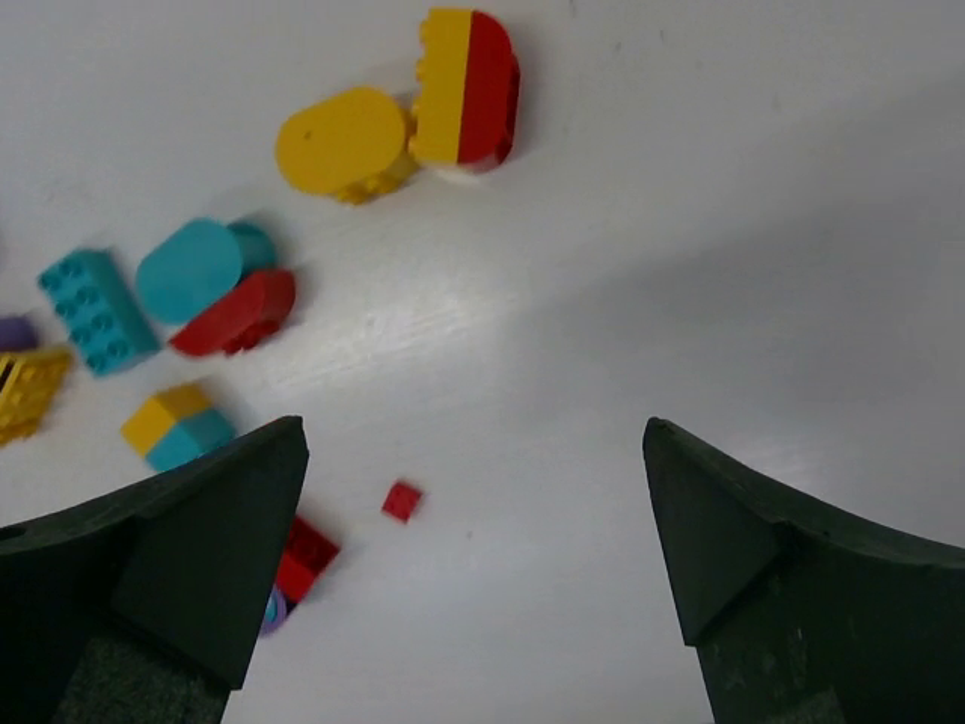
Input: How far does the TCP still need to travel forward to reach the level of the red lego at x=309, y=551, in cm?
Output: Roughly 4.2 centimetres
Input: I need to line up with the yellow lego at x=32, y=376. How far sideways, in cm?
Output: Left by 24.5 centimetres
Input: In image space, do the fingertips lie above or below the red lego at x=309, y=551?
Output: Above
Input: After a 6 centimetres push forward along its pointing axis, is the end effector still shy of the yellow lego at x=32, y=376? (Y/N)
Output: Y
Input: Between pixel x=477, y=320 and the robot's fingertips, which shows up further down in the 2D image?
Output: The robot's fingertips
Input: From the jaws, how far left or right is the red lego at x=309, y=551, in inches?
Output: Left by 3.7 inches
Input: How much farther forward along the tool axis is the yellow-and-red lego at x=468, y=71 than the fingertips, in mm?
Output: Roughly 173 millimetres
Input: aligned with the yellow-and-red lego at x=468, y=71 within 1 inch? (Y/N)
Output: Y
